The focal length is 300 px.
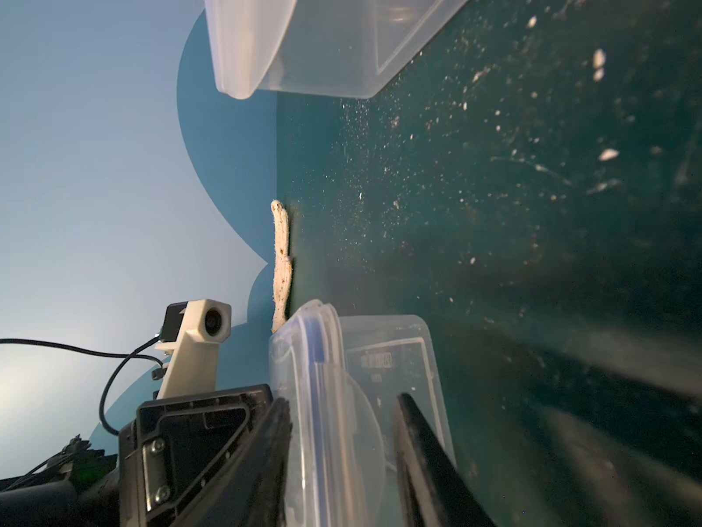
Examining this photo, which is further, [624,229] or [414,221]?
[414,221]

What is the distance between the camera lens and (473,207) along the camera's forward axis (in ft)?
0.34

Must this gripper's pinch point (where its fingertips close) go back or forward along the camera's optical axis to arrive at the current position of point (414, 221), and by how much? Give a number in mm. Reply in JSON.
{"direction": "forward", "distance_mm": 39}

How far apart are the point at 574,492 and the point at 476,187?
81 millimetres

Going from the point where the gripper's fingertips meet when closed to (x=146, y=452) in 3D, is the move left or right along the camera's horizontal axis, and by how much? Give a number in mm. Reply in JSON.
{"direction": "left", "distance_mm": 94}

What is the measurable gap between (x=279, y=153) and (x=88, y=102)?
14.25 inches

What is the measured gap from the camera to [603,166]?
68mm

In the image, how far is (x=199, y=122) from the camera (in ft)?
1.87

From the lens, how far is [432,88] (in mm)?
123

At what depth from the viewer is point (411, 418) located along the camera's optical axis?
0.09 meters

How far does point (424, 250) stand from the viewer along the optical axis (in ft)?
0.43

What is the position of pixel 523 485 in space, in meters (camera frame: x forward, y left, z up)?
(0.090, -0.049, -0.059)

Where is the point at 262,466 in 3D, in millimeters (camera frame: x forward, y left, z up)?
(68, 20, -43)

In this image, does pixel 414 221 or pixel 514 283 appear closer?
pixel 514 283

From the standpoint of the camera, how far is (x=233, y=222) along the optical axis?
606mm

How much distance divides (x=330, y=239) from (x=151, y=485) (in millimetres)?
182

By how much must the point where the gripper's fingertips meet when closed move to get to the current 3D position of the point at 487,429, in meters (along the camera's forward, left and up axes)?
(0.004, -0.049, -0.004)

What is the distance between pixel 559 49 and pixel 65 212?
2.390 feet

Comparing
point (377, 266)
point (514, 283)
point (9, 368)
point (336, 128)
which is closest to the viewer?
point (514, 283)

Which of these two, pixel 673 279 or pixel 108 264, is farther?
pixel 108 264

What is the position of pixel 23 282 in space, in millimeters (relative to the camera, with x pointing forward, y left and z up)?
(500, 593, -32)

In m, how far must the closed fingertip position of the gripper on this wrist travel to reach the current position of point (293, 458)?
0.02

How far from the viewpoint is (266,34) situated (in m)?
0.10

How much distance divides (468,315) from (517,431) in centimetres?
3.4

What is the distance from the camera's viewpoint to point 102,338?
54.8 cm

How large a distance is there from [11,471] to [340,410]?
0.81m

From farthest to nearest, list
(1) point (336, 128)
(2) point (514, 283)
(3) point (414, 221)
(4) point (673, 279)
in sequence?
(1) point (336, 128), (3) point (414, 221), (2) point (514, 283), (4) point (673, 279)
